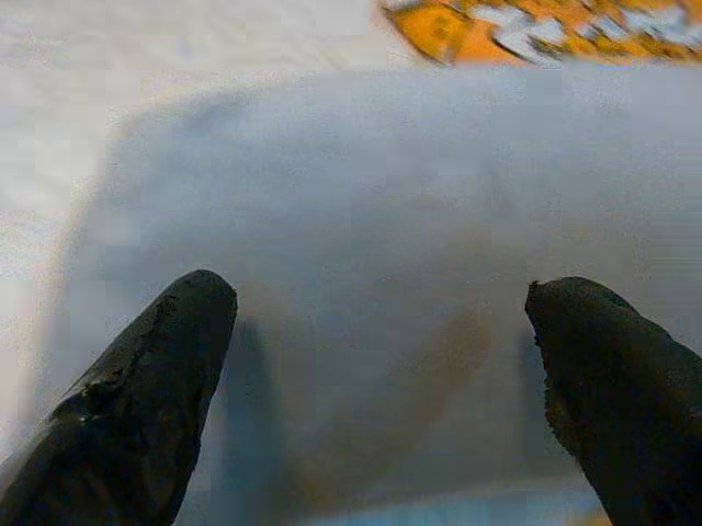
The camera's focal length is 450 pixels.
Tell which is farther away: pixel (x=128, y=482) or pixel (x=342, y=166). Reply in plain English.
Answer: pixel (x=342, y=166)
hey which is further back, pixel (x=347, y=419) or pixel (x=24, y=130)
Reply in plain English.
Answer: It would be pixel (x=24, y=130).
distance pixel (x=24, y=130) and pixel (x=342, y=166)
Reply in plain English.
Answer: ~41.7 cm
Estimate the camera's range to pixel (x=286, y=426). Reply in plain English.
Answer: About 10.0 cm from the camera.
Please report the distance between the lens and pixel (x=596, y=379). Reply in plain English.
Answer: Roughly 7.6 cm.
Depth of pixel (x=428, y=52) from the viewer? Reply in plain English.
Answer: I'd estimate 56.1 cm.
